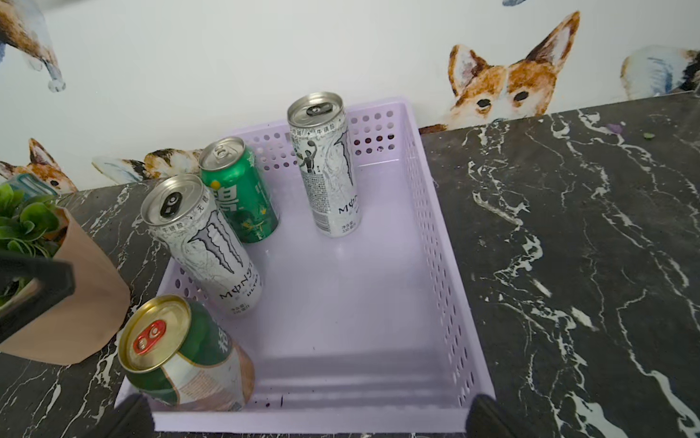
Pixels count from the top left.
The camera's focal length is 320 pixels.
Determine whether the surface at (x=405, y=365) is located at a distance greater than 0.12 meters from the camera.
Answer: Yes
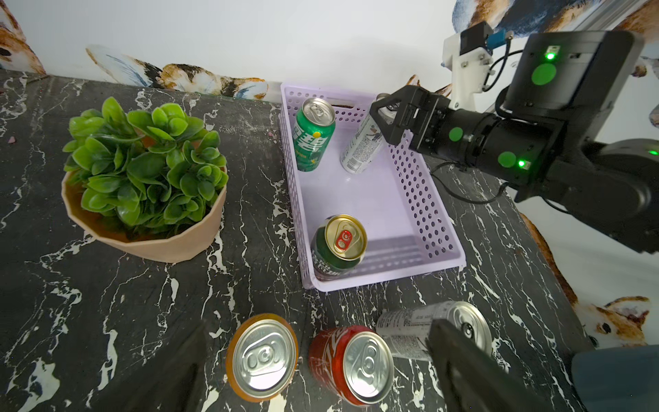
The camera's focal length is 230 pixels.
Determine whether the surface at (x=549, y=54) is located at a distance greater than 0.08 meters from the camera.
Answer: Yes
